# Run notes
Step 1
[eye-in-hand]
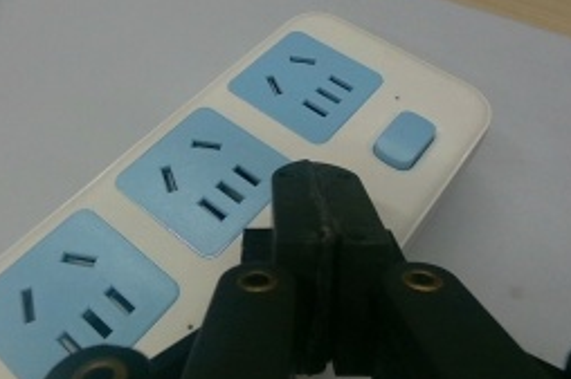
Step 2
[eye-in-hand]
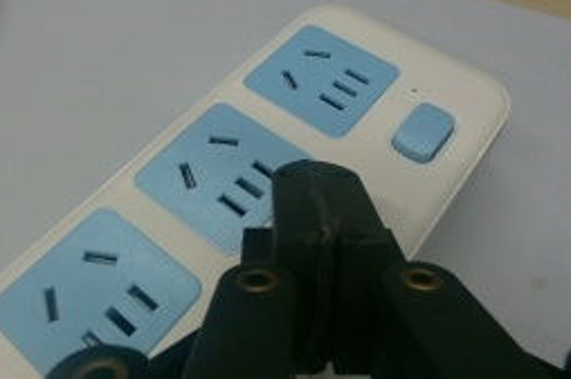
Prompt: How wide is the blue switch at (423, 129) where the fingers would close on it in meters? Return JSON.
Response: {"estimate_m": 0.012}

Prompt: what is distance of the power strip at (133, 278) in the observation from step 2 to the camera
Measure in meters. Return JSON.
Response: {"estimate_m": 0.107}

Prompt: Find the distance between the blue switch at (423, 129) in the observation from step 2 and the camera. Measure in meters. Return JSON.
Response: {"estimate_m": 0.128}

